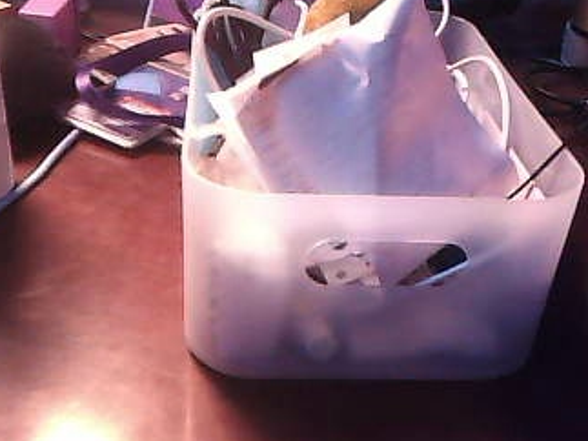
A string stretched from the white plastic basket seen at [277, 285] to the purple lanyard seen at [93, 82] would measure 28 cm.
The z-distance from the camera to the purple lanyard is 52 cm.
